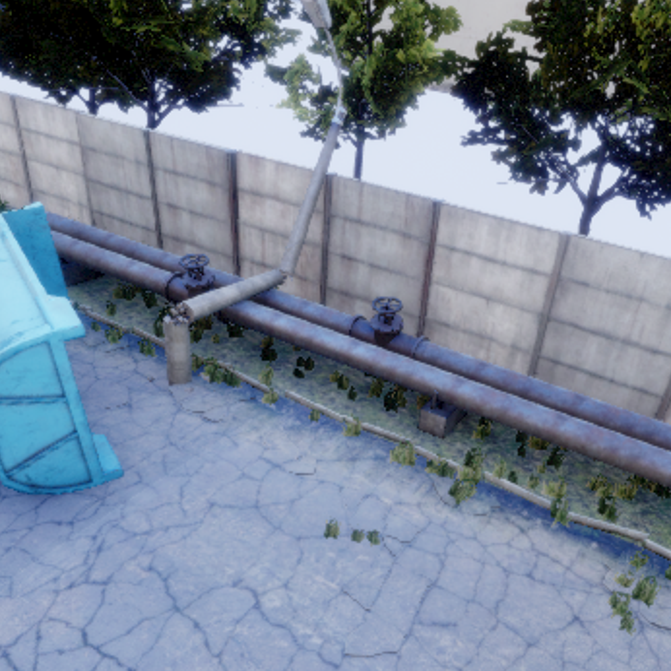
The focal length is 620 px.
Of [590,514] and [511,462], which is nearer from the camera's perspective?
[590,514]

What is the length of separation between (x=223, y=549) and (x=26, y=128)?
16942 mm

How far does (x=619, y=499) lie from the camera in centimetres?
1062

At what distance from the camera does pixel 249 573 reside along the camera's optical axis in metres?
8.91

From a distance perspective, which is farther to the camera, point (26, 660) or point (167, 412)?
point (167, 412)

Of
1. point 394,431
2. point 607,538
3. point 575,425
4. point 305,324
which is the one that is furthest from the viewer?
point 305,324

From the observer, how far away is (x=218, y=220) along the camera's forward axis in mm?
17638

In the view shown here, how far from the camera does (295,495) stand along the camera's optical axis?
10436 millimetres

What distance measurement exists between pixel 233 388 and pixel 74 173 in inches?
430

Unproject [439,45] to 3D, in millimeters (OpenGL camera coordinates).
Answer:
(12655, 33853, -75114)

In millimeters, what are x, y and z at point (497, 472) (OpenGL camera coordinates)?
(2958, -2499, -10814)

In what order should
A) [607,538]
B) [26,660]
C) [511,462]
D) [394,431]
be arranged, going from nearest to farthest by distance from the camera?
1. [26,660]
2. [607,538]
3. [511,462]
4. [394,431]

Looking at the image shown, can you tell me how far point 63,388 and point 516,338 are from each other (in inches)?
357

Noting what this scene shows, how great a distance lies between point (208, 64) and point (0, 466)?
1617 centimetres

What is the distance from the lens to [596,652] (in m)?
7.75

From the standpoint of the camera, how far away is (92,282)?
17.9 m

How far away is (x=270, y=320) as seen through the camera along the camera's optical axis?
13715 millimetres

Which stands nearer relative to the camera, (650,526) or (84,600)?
(84,600)

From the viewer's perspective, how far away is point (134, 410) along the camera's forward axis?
12.5 meters

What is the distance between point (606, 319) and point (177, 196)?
11964 millimetres

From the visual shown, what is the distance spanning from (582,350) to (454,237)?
3.74 meters

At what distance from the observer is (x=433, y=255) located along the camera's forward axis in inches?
559

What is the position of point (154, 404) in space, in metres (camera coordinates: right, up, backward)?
(-3.50, -1.42, -12.72)
